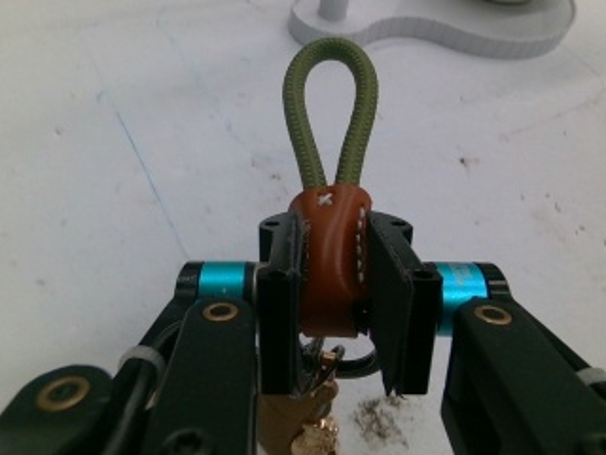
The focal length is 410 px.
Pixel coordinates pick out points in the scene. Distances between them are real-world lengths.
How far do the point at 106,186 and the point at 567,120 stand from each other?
0.962 feet

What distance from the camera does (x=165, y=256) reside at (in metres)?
0.186

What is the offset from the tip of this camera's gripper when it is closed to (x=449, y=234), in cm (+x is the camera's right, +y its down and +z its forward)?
(6.9, -0.3, 10.4)

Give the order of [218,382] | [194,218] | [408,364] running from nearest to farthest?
[218,382], [408,364], [194,218]

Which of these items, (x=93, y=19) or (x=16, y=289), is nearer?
(x=16, y=289)

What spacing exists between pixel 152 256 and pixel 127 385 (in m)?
0.133

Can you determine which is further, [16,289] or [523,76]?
[523,76]

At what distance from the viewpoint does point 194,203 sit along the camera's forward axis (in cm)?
20.3

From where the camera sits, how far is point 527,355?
61 mm

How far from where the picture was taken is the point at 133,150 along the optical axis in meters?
0.215

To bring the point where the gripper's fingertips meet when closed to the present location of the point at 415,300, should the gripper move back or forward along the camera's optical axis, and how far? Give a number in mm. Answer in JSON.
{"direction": "back", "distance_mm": 39}

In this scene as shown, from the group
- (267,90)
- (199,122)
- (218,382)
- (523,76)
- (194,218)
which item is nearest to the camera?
(218,382)

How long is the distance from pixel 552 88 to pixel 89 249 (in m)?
0.319

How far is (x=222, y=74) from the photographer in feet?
0.844

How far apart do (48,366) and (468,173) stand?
0.755 feet

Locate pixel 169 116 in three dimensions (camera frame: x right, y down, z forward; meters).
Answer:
(-0.077, -0.063, 0.232)

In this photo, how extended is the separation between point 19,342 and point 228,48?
0.692ft

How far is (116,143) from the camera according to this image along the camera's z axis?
0.216 m

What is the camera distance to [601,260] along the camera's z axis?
0.726 ft

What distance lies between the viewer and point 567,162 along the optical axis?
25.9 centimetres

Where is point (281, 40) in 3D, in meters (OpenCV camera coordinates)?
(-0.015, -0.130, 0.285)

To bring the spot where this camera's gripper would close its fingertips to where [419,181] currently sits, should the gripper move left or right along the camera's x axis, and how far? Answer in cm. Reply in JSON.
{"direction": "right", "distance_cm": 5.8}

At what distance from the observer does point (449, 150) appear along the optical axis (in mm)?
250

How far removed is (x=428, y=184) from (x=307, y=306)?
163 millimetres

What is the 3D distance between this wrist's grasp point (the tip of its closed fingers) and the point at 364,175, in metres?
0.125

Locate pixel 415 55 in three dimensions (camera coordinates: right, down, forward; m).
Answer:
(0.081, -0.123, 0.296)

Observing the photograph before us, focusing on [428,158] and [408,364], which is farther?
[428,158]
